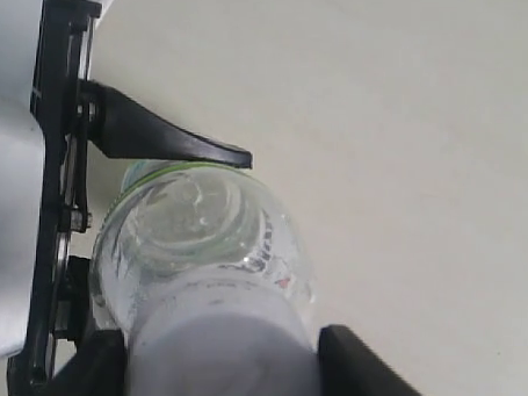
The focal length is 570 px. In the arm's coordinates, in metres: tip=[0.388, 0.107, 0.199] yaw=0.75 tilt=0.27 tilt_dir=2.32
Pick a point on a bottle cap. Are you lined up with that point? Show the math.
Bottle cap: at (222, 391)
Spot straight below the gripper: (221, 372)
Error right in the picture ~ 0.000 m
Error up in the picture ~ 0.003 m
Picture right, in the arm's axes = (cos(yaw), sin(yaw)) = (cos(0.75), sin(0.75)) = (0.732, 0.682)
Picture up, in the arm's axes = (-sin(yaw), cos(yaw)) = (-0.682, 0.732)
Move = error right * picture right + error up * picture up = 0.000 * (0.732, 0.682) + 0.003 * (-0.682, 0.732) = (-0.002, 0.002) m
Target = tip + move = (0.388, 0.107) + (-0.002, 0.002) = (0.386, 0.109) m
Length of the move = sqrt((-0.002)**2 + 0.002**2) = 0.003 m
Lined up (within 0.02 m)? 0.003 < 0.02, so yes
